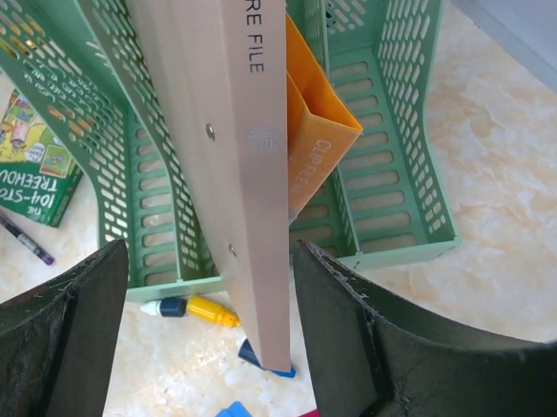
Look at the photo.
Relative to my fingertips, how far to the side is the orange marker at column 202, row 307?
That's 0.016 meters left.
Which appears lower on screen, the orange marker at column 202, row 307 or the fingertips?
The orange marker at column 202, row 307 is lower in the image.
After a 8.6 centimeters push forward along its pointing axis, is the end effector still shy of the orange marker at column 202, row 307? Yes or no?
yes
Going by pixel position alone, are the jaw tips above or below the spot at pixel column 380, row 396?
In the photo, the jaw tips are above the spot at pixel column 380, row 396.
